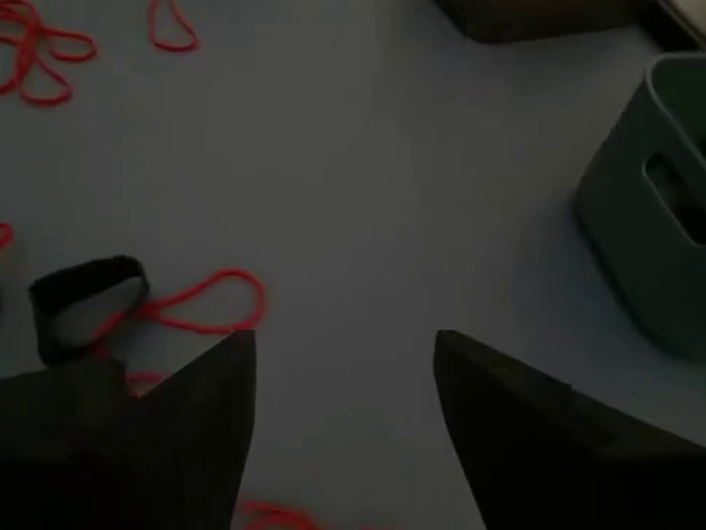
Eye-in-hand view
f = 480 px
Prompt: What depth does the camera see the teal basket at 675,186 at?
(A) 211 millimetres
(B) 102 millimetres
Response: A

Prompt: State the up/down offset of the teal basket at 675,186 from the gripper's pointing line in the end effector's frame. [millimetres] Roughly is fine.
Response: up by 15 millimetres

Prompt: Find the left/right offset of the teal basket at 675,186 relative to the tips of the gripper.
(A) right by 155 millimetres
(B) left by 155 millimetres
Response: A

